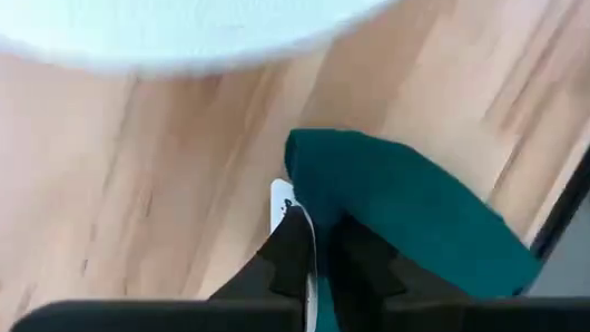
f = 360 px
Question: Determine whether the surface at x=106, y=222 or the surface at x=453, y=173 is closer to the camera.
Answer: the surface at x=106, y=222

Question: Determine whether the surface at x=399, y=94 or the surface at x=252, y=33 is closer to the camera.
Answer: the surface at x=252, y=33

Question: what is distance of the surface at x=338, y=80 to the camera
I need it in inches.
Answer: 7.2 inches

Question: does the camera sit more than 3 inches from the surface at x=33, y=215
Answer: yes

